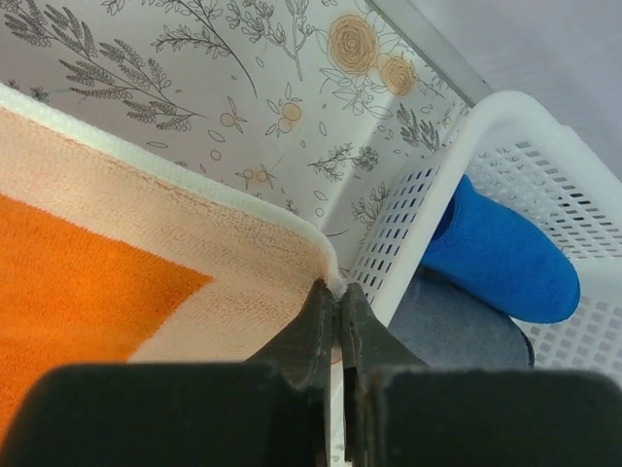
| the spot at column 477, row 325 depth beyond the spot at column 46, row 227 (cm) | 13.5 |
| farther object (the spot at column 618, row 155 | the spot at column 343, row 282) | spot at column 618, row 155 |
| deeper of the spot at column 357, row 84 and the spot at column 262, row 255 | spot at column 357, row 84 |
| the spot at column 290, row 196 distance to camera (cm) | 28.5 |
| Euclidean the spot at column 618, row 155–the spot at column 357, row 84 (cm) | 24.2 |
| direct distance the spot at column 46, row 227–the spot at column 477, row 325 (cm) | 25.3 |
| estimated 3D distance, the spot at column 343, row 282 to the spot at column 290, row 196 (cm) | 15.5 |
